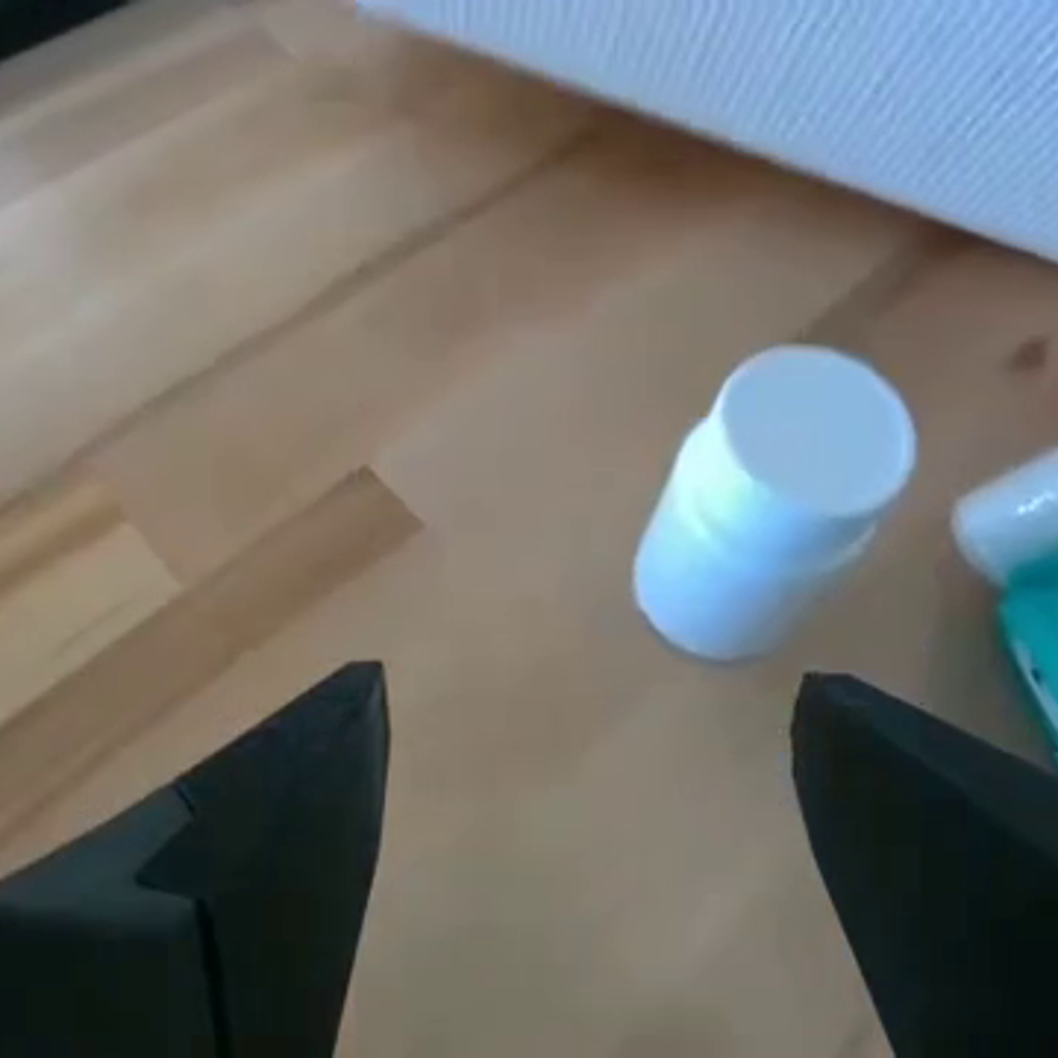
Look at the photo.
Query: The small white bottle at [794, 465] — how wide is it in reality?
Result: Roughly 3.7 centimeters.
Query: i need the depth for the small white bottle at [794, 465]
Result: Roughly 16.2 centimeters.
